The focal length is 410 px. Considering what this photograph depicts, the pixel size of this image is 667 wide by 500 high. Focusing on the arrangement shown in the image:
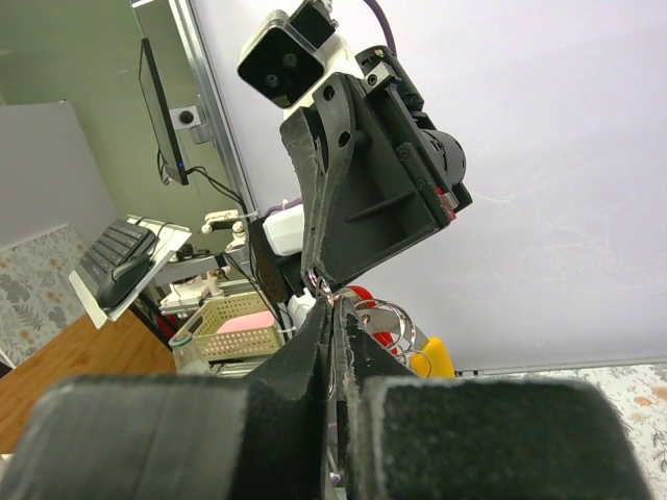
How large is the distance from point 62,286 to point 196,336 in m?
1.504

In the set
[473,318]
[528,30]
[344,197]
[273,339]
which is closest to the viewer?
[344,197]

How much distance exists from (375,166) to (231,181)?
59.5 centimetres

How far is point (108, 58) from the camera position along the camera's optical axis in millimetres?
2253

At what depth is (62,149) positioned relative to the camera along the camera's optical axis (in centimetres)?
231.2

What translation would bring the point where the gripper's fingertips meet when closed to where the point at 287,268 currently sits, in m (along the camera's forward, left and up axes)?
(0.409, 0.068, 0.000)

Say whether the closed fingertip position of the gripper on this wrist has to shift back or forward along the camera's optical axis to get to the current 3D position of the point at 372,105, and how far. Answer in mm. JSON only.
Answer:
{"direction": "forward", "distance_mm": 80}

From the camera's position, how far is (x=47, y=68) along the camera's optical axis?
7.635 ft

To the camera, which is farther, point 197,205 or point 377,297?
point 197,205

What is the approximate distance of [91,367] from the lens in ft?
6.303

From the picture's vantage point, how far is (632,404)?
623mm

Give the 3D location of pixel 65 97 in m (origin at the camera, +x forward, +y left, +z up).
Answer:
(2.377, 1.604, 0.928)

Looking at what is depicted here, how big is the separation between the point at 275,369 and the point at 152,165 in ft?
8.737

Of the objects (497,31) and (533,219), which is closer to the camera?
(497,31)

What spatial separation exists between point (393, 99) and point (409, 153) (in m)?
0.035

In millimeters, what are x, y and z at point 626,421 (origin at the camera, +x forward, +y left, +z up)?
(598, -430, -247)

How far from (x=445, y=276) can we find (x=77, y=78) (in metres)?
2.526

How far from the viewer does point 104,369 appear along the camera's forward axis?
78.31 inches

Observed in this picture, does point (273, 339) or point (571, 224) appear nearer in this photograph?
point (571, 224)

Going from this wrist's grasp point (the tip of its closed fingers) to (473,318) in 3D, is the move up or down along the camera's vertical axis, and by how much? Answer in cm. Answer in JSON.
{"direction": "down", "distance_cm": 10.7}

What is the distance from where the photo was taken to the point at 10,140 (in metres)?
2.038

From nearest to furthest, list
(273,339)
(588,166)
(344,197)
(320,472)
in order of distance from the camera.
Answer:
(320,472) < (344,197) < (588,166) < (273,339)

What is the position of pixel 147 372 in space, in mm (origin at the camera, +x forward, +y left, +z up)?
(2243, 1050, -652)

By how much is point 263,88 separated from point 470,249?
1.920ft

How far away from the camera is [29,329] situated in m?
1.857

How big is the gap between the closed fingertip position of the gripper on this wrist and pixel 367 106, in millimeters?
119

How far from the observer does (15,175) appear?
2014mm
